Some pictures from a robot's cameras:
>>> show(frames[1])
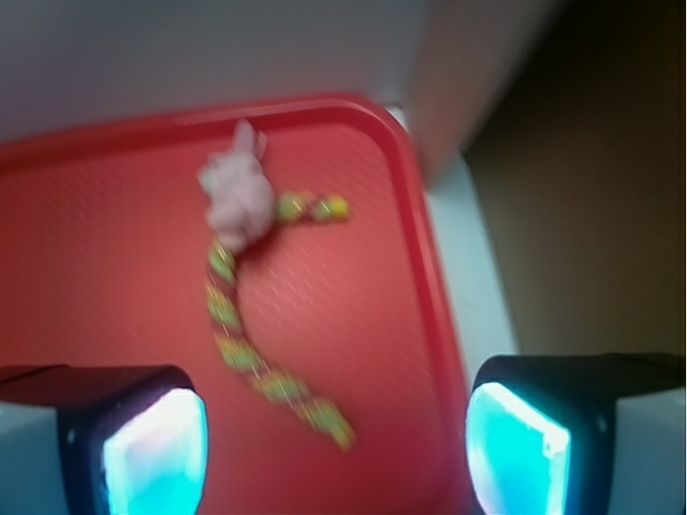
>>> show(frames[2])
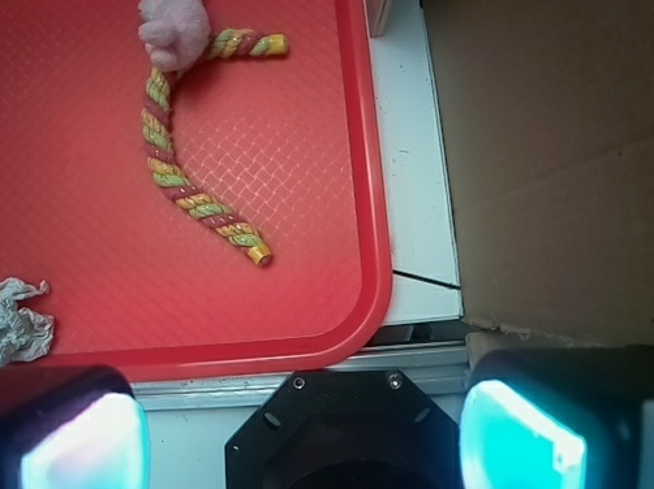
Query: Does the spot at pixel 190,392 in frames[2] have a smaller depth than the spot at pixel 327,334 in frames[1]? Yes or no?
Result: no
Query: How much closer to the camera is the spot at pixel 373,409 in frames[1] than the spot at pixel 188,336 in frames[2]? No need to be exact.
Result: 0.05 metres
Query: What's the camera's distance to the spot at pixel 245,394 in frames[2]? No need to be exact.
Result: 0.29 metres
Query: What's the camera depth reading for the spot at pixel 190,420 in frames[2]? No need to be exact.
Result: 0.29 metres
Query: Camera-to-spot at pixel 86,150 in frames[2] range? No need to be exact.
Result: 0.29 metres
